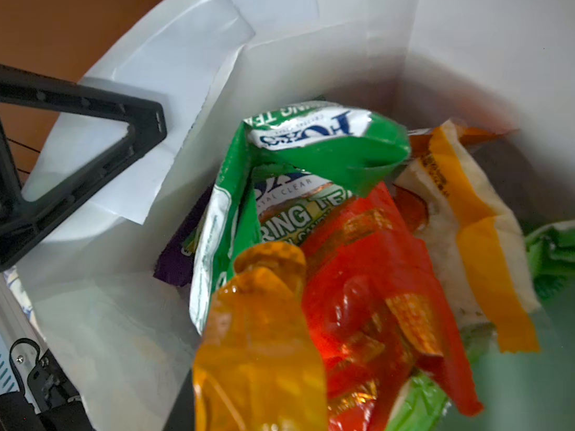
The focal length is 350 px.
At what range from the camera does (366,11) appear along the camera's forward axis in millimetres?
136

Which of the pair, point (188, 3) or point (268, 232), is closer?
point (188, 3)

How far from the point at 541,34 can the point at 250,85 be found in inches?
4.06

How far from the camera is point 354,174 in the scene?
132 millimetres

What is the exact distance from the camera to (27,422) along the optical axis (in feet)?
0.97

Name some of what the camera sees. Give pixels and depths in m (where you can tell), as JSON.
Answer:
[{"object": "small yellow-orange packet", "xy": [256, 346]}, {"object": "white-and-orange packet", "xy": [468, 227], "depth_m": 0.145}, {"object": "green-white packet", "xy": [294, 151], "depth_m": 0.126}, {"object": "red packet", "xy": [376, 286], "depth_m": 0.129}, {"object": "purple packet", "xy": [172, 265], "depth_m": 0.219}]

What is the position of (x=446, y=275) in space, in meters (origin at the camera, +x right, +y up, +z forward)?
(0.060, -0.021, 0.147)

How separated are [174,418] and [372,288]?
0.08 meters

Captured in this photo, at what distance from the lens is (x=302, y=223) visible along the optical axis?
0.15 meters

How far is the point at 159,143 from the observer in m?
0.14

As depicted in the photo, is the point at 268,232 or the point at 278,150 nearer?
the point at 278,150

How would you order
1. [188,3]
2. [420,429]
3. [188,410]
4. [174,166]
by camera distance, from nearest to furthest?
[188,410] → [188,3] → [420,429] → [174,166]

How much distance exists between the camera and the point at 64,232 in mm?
132

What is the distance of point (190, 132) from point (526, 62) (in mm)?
126

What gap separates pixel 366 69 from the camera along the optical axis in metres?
0.18

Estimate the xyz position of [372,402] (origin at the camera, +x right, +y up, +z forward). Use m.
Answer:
(0.027, -0.057, 0.127)

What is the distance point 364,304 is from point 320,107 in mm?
65

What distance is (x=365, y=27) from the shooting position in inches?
5.74
